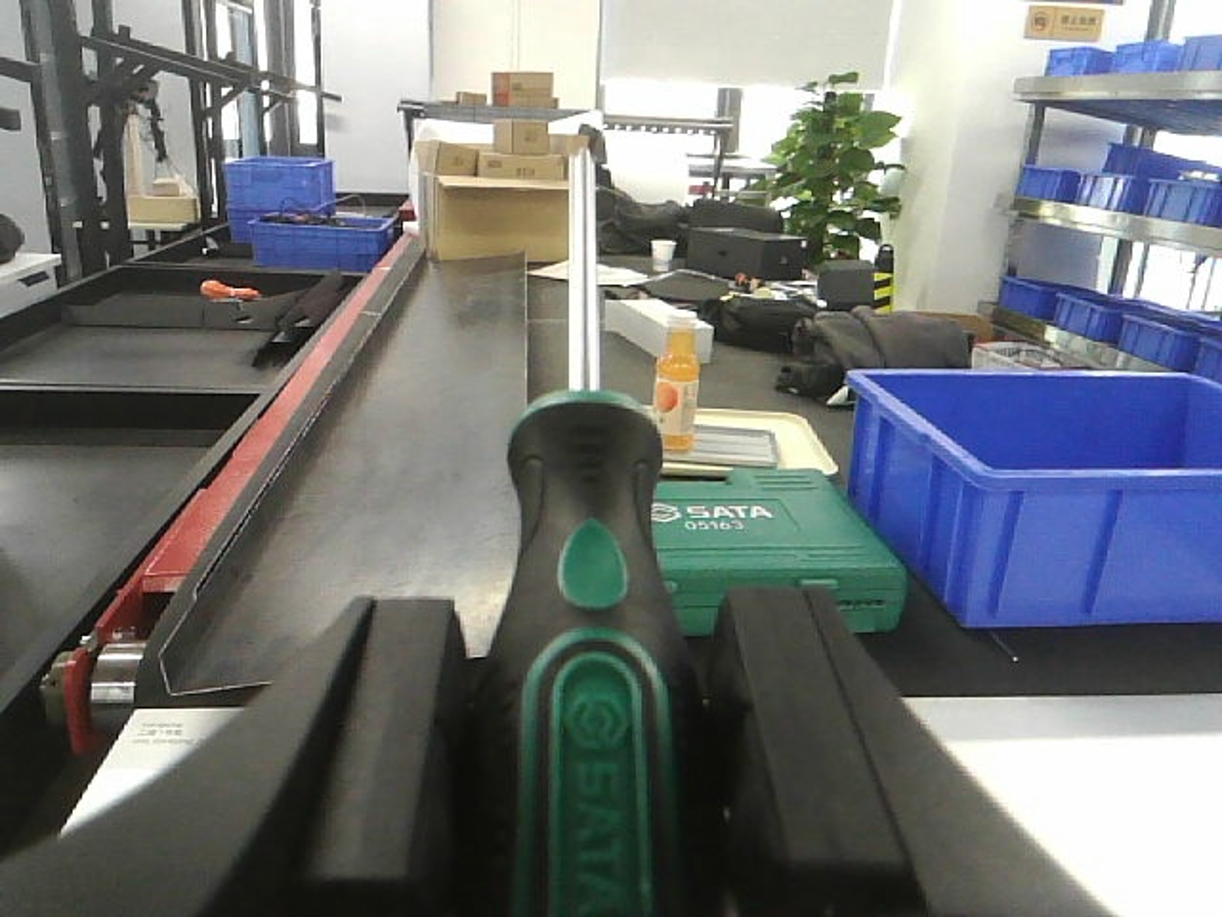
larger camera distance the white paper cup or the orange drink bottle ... The white paper cup.
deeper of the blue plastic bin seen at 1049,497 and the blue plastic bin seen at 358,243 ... The blue plastic bin seen at 358,243.
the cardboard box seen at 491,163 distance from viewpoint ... 107.1 inches.
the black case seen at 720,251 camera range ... 104.2 inches.
